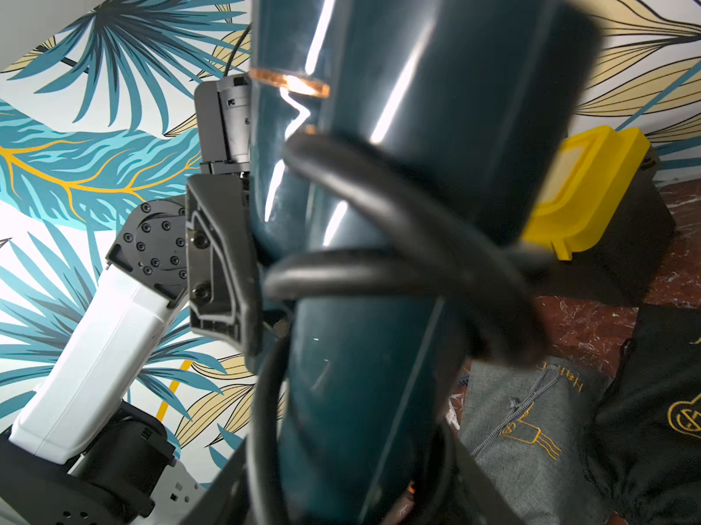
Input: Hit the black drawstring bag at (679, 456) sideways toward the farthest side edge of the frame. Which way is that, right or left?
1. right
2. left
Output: 2. left
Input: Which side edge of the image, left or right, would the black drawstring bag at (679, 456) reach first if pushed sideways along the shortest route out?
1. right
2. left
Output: 1. right
